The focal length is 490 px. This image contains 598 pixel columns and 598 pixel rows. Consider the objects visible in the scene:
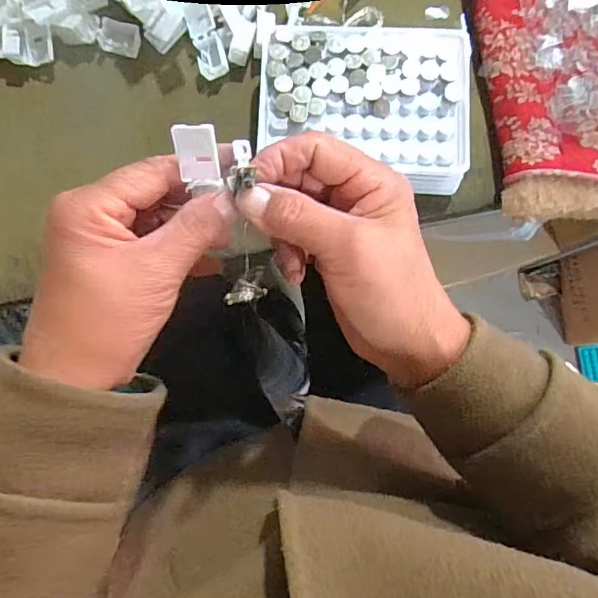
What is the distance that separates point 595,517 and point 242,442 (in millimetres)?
278

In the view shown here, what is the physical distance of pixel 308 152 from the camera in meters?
0.229

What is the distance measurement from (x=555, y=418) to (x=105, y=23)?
363 mm

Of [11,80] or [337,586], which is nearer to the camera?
[337,586]

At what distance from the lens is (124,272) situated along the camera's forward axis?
209mm

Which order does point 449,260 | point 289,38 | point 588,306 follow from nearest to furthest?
point 289,38, point 588,306, point 449,260

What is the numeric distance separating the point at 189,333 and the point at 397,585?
39.1 cm

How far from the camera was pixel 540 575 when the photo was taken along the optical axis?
0.554 feet

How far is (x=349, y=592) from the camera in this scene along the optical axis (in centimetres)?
18.6

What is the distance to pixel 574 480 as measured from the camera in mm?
229

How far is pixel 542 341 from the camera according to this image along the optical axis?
1.040m

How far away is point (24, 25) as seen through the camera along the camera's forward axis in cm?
32.6

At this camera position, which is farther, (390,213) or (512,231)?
(512,231)

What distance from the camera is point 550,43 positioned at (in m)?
0.326

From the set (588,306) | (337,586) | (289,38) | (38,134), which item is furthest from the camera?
(588,306)

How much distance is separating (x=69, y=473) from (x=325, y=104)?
9.62 inches

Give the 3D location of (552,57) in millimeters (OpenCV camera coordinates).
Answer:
(168, -160, 326)

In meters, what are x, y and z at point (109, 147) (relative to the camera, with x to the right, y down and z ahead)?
(-0.131, -0.104, 0.338)

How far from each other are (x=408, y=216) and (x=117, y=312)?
13.8cm

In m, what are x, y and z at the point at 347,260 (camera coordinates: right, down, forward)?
(0.021, -0.017, 0.214)

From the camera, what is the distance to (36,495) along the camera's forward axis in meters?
0.204

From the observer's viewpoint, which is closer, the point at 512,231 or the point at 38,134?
the point at 38,134

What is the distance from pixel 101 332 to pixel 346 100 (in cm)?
20.0
